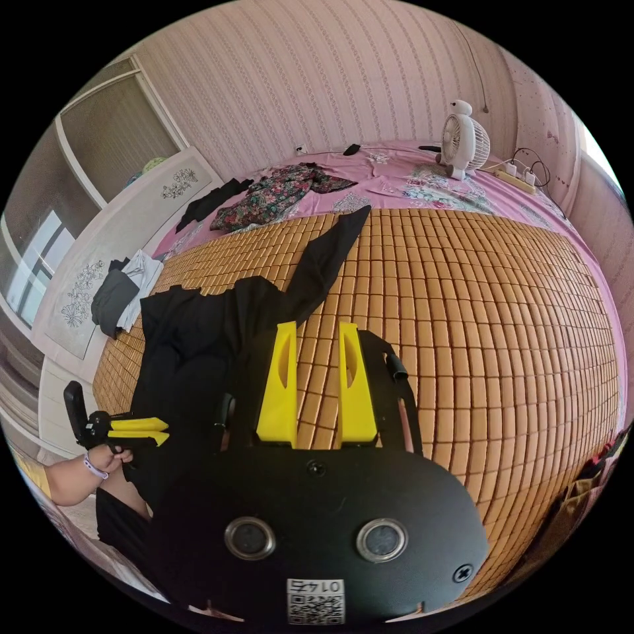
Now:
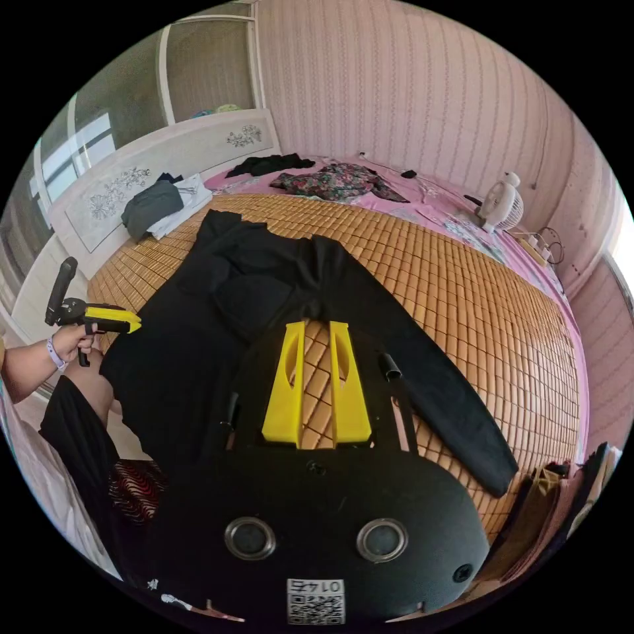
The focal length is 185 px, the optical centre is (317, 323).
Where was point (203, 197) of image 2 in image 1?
[153, 270]
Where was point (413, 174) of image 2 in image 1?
[357, 148]
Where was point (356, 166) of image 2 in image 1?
[291, 167]
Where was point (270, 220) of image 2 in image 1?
[209, 278]
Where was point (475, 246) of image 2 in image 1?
[451, 204]
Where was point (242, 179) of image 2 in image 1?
[189, 230]
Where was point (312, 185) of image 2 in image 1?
[243, 214]
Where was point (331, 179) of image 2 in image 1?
[260, 199]
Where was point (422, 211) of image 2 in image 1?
[374, 187]
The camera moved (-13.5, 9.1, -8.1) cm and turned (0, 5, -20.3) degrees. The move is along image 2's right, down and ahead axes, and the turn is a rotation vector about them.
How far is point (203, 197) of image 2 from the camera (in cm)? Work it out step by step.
Match in image 1: (153, 270)
Lens distortion: too large to triangulate
Depth by eye: about 65.2 cm
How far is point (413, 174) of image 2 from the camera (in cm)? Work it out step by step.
Match in image 1: (357, 148)
Lens distortion: too large to triangulate
Depth by eye: about 90.3 cm
